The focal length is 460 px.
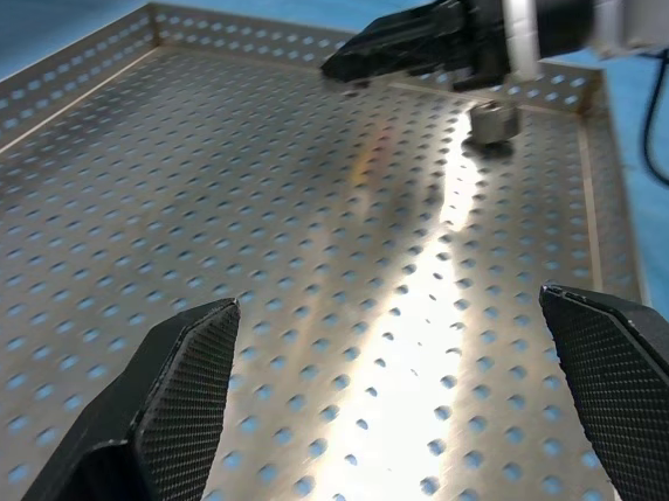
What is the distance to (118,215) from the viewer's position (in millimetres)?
258

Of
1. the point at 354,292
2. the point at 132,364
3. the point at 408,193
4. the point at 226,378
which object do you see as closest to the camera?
the point at 132,364

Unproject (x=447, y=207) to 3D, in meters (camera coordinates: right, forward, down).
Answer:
(0.067, 0.270, -0.025)

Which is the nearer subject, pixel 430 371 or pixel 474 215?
pixel 430 371

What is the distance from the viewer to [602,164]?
27.8 cm

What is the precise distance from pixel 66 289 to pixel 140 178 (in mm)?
85

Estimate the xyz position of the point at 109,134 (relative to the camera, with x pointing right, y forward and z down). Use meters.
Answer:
(-0.151, 0.308, -0.078)

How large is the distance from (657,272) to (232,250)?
0.24 m

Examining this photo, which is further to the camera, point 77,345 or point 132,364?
point 77,345

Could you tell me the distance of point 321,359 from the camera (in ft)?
0.66

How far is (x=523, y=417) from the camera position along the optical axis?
187 millimetres

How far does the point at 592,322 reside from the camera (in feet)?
0.28

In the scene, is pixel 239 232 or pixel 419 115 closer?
pixel 239 232

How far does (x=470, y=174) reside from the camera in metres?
0.29

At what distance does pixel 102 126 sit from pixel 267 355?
0.705ft

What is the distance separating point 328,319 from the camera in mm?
216

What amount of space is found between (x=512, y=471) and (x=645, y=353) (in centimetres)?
12.4

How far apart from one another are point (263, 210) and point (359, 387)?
4.65 inches

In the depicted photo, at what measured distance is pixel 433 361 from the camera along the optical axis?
0.20 m

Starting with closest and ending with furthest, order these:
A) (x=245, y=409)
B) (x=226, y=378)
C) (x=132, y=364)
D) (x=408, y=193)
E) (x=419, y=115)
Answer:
(x=132, y=364)
(x=226, y=378)
(x=245, y=409)
(x=408, y=193)
(x=419, y=115)

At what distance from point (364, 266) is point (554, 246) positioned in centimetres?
11.0

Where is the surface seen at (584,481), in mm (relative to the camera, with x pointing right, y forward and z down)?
(94, 170, 88)

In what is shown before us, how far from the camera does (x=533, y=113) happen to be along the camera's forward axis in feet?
1.12
